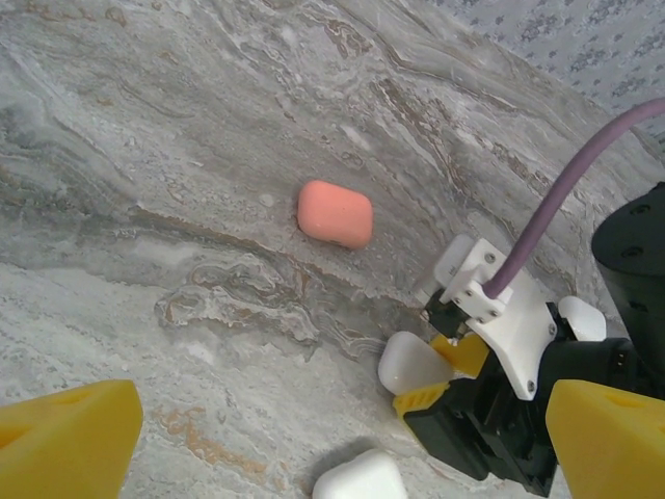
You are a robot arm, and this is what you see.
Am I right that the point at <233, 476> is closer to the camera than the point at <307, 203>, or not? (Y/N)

Y.

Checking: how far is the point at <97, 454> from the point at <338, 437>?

20.3 cm.

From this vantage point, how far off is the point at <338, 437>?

26.1 cm.

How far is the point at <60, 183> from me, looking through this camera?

23.2 cm.

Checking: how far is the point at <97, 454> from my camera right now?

8.1 cm.

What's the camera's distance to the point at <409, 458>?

28.1 cm.

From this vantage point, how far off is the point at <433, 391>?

24.7 cm.

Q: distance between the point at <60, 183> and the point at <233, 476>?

19.3 cm.

